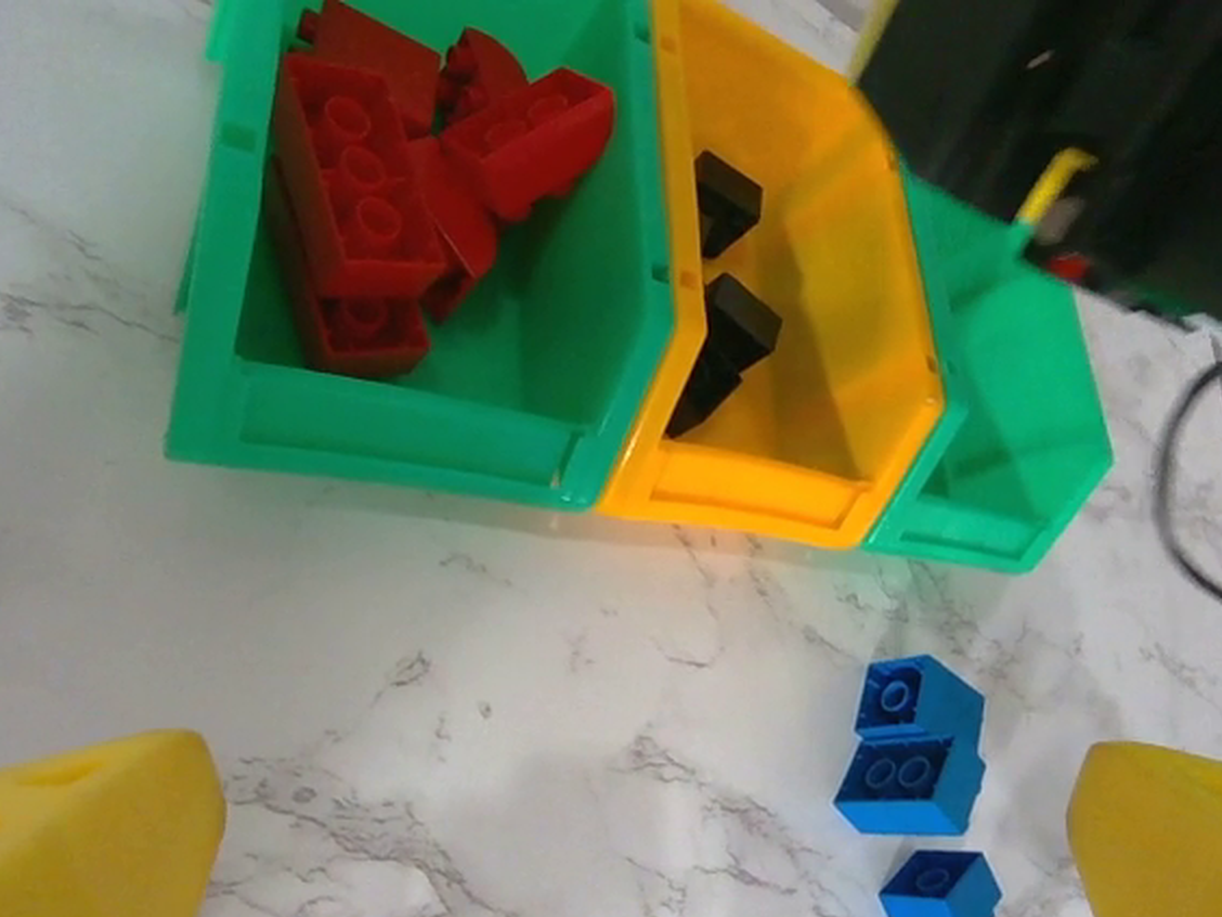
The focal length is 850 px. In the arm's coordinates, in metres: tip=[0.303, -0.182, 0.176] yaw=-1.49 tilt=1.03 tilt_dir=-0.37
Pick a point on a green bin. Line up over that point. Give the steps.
Green bin: pixel (575, 265)
Going straight down, the gripper lands at: (278, 808)
Offset right in the image ≈ 0.055 m
Offset up in the image ≈ 0.167 m
Image right, in the arm's axes = (cos(yaw), sin(yaw)) = (cos(-1.49), sin(-1.49)) = (0.081, -0.997)
Image up, in the arm's axes = (-sin(yaw), cos(yaw)) = (0.997, 0.081)
Move = offset right × image right + offset up × image up = 0.055 × (0.081, -0.997) + 0.167 × (0.997, 0.081) = (0.171, -0.041) m
Goal = tip + move = (0.303, -0.182) + (0.171, -0.041) = (0.474, -0.223) m
Length of the move = √(0.171² + (-0.041)²) = 0.176 m
Lined up to begin with (within 0.02 m)? 0.176 ≥ 0.02, so no
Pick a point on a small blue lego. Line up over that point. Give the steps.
Small blue lego: pixel (915, 785)
Going straight down, the gripper lands at: (278, 808)
Offset right in the image ≈ 0.212 m
Offset up in the image ≈ 0.015 m
Image right, in the arm's axes = (cos(yaw), sin(yaw)) = (cos(-1.49), sin(-1.49)) = (0.081, -0.997)
Image up, in the arm's axes = (-sin(yaw), cos(yaw)) = (0.997, 0.081)
Move = offset right × image right + offset up × image up = 0.212 × (0.081, -0.997) + 0.015 × (0.997, 0.081) = (0.032, -0.210) m
Goal = tip + move = (0.303, -0.182) + (0.032, -0.210) = (0.335, -0.392) m
Length of the move = √(0.032² + (-0.210)²) = 0.212 m
Lined up to begin with (within 0.02 m)? 0.212 ≥ 0.02, so no
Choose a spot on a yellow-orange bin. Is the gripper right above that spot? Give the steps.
Yellow-orange bin: pixel (757, 118)
Going straight down, the gripper lands at: (278, 808)
Offset right in the image ≈ 0.128 m
Offset up in the image ≈ 0.266 m
Image right, in the arm's axes = (cos(yaw), sin(yaw)) = (cos(-1.49), sin(-1.49)) = (0.081, -0.997)
Image up, in the arm's axes = (-sin(yaw), cos(yaw)) = (0.997, 0.081)
Move = offset right × image right + offset up × image up = 0.128 × (0.081, -0.997) + 0.266 × (0.997, 0.081) = (0.276, -0.106) m
Goal = tip + move = (0.303, -0.182) + (0.276, -0.106) = (0.579, -0.288) m
Length of the move = √(0.276² + (-0.106)²) = 0.296 m
Lined up (within 0.02 m)? 0.296 ≥ 0.02, so no
